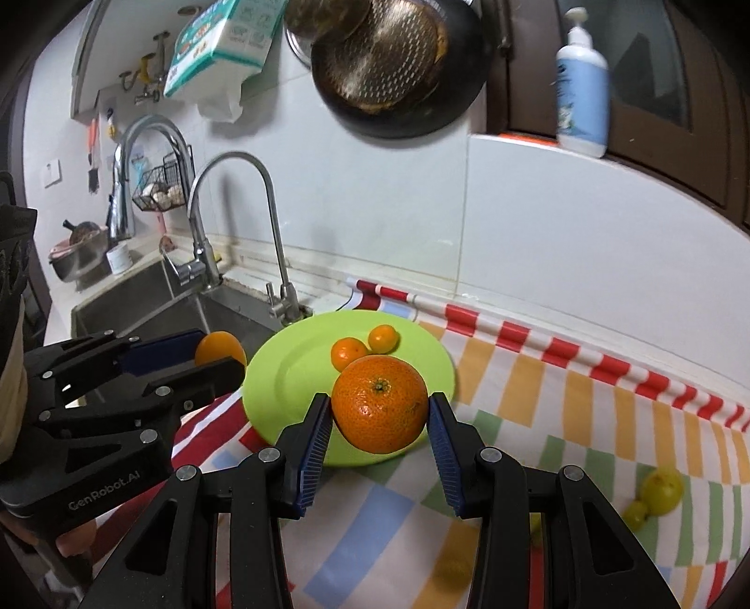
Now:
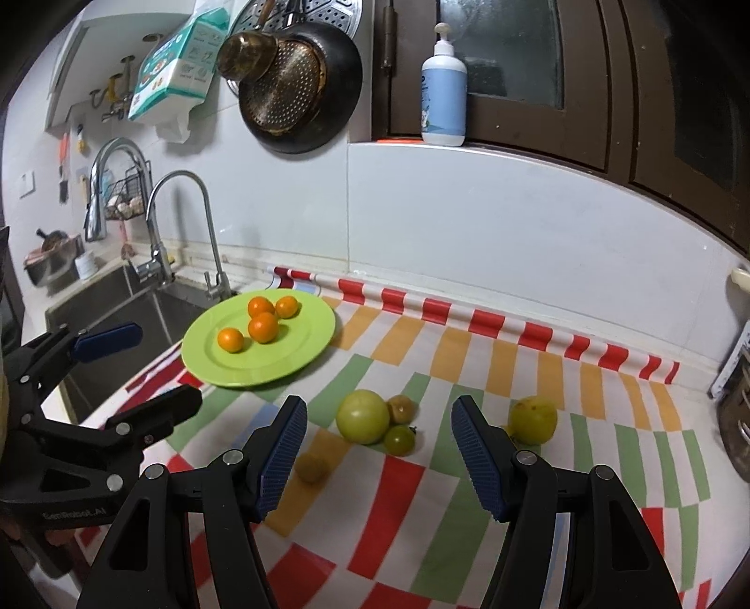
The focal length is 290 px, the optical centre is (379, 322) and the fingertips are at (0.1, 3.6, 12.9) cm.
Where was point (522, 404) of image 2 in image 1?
[658, 475]
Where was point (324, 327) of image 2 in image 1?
[436, 370]
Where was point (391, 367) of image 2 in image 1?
[523, 428]
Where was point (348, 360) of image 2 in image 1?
[473, 418]
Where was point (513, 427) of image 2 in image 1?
[648, 502]
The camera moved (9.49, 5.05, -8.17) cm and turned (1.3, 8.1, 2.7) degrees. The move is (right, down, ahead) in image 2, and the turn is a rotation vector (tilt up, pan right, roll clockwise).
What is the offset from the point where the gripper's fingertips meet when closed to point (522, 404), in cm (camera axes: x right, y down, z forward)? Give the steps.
Same point in image 1: (658, 475)
Lens distortion: too large to triangulate
Depth by eye ≈ 23.7 cm
Right of the camera ≈ 13.3 cm
Down from the camera ≈ 7.6 cm
Offset = (right, down, depth) - fingertips = (13.3, 7.6, 23.7) - (0.1, 3.6, 12.9) = (13.2, 4.0, 10.8) cm
If I closed now, would that point be between the fingertips? no
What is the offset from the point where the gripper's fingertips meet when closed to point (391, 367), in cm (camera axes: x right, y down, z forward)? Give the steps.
Same point in image 1: (523, 428)
Lens distortion: too large to triangulate
Depth by eye ≈ 34.0 cm
Right of the camera = (x - centre x) · depth / focal length = (391 - 379) · 34.0 / 290 = 1.4 cm
Down from the camera = (y - centre y) · depth / focal length = (367 - 322) · 34.0 / 290 = 5.3 cm
Offset = (right, down, depth) - fingertips = (1.4, 5.3, 34.0) - (0.1, 3.6, 12.9) = (1.3, 1.7, 21.1) cm
If I closed now, would that point be between the fingertips? no
